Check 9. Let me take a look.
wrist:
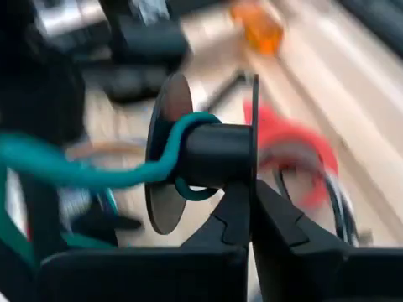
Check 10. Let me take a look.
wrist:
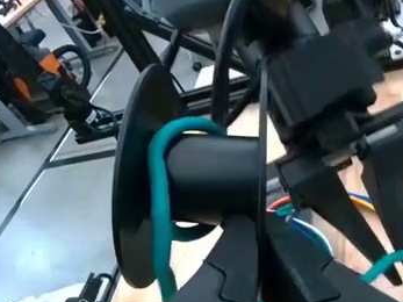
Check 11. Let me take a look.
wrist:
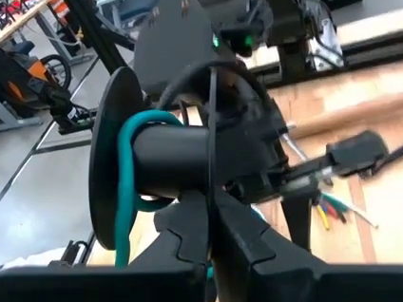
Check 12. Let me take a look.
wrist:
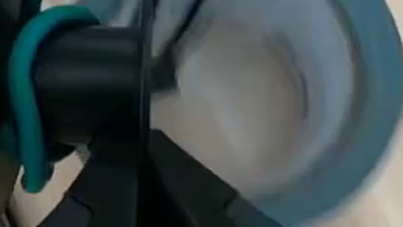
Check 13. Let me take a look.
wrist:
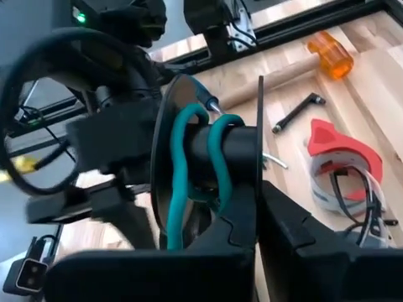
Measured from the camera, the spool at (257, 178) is 9.5 centimeters away.
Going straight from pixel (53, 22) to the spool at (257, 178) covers 16.0 centimeters.
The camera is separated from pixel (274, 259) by 7.4 centimeters.
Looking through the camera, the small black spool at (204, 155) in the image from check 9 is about 11.3 centimeters away.
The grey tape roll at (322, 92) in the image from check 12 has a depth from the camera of 16.6 centimeters.
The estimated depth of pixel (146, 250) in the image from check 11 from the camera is 6.3 centimeters.
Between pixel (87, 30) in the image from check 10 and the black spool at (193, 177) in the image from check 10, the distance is 405.8 centimeters.
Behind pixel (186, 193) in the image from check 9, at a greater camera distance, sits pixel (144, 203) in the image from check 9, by 21.2 centimeters.
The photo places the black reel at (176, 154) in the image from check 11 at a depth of 11.2 centimeters.
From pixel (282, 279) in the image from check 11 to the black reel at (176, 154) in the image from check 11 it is 6.9 centimeters.
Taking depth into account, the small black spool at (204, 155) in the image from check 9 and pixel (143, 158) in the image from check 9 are 26.5 centimeters apart.
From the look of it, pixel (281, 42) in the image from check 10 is 24.6 centimeters from the camera.
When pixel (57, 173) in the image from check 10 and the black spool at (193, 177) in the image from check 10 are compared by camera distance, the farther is pixel (57, 173) in the image from check 10.
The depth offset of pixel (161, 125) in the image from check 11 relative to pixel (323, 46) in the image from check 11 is -50.6 centimeters.
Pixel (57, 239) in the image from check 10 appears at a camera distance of 201.4 centimeters.
